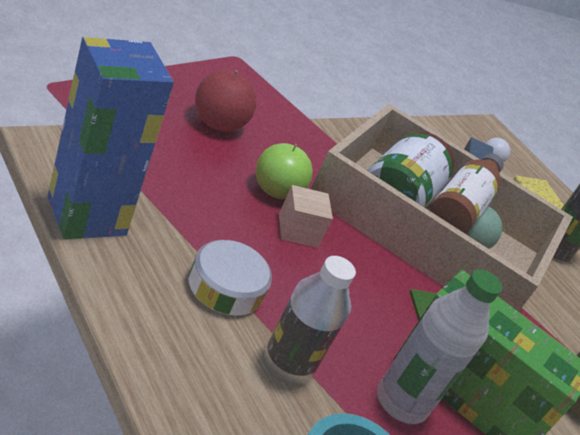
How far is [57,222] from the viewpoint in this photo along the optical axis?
0.857 meters

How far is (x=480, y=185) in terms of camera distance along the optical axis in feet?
3.312

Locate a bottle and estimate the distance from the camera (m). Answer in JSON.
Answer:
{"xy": [309, 322], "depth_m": 0.751}

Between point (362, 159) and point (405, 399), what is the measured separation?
1.483 feet

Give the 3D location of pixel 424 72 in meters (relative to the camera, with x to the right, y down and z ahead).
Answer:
(0.509, -0.550, 3.059)

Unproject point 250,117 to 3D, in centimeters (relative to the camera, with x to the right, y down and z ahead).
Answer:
(-5.3, -13.4, 108.0)

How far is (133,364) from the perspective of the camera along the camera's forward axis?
29.74 inches

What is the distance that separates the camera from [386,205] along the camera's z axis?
100.3cm

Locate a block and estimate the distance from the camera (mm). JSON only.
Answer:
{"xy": [305, 216], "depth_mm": 949}

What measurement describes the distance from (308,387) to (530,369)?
0.714 feet

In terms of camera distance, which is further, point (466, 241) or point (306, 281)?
point (466, 241)

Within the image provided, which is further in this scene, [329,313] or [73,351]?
[73,351]

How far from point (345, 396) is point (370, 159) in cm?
44.7

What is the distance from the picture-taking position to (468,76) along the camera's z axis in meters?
3.175

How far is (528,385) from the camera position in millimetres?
793

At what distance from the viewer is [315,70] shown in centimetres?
275.5

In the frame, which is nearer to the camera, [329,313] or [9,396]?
[329,313]

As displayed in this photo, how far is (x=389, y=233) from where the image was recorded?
3.341 feet

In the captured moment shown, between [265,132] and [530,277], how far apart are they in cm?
41.2
